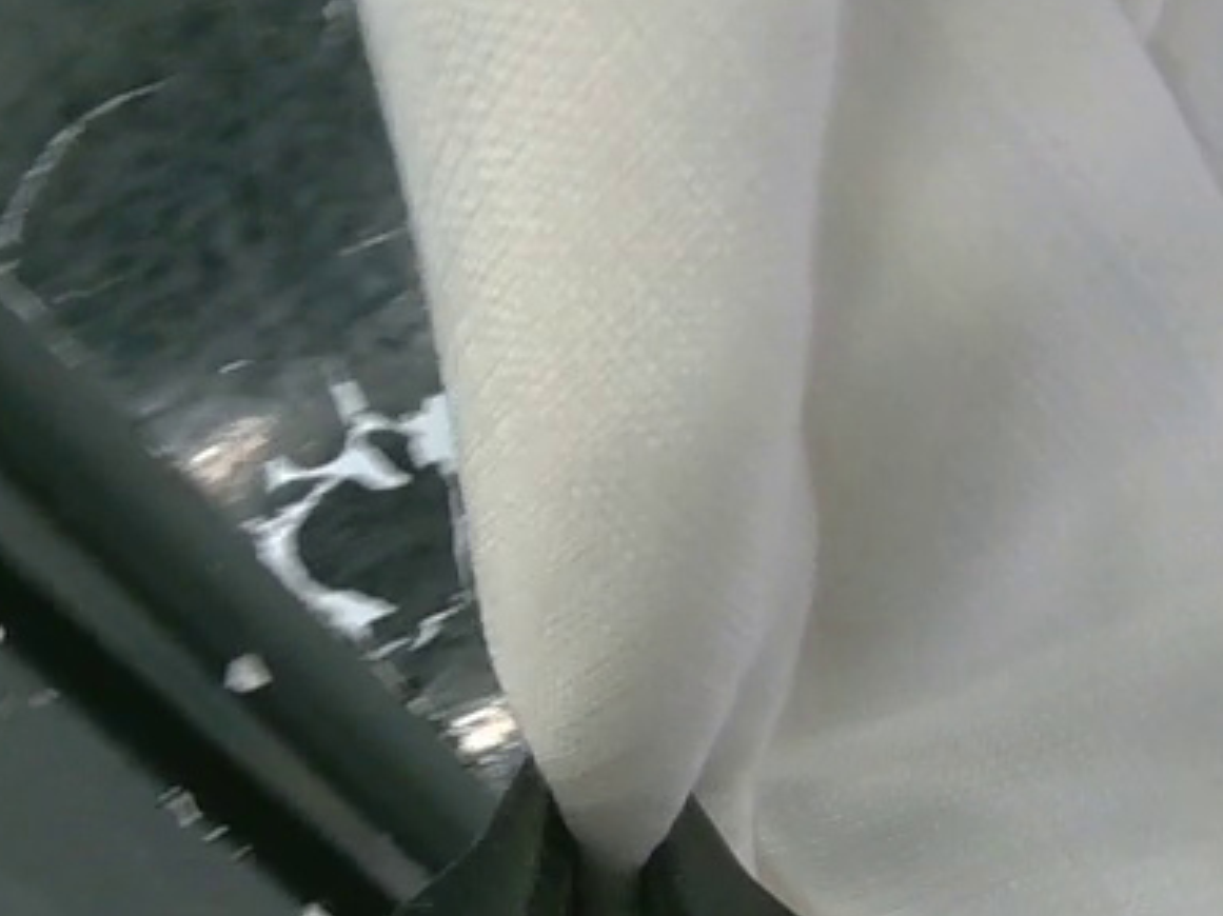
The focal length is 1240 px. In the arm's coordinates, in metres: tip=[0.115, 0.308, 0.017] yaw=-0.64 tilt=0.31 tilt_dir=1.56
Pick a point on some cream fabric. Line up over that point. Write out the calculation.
Cream fabric: pixel (1028, 304)
Spot straight below the gripper: (619, 747)
Error right in the image ~ 0.038 m
Error up in the image ~ 0.061 m
Image right, in the arm's axes = (cos(yaw), sin(yaw)) = (cos(-0.64), sin(-0.64)) = (0.802, -0.597)
Image up, in the arm's axes = (-sin(yaw), cos(yaw)) = (0.597, 0.802)
Move = error right * image right + error up * image up = 0.038 * (0.802, -0.597) + 0.061 * (0.597, 0.802) = (0.067, 0.026) m
Goal = tip + move = (0.115, 0.308) + (0.067, 0.026) = (0.182, 0.334) m
Length of the move = sqrt(0.067**2 + 0.026**2) = 0.072 m
Already lined up (within 0.02 m)? 0.072 >= 0.02, so no
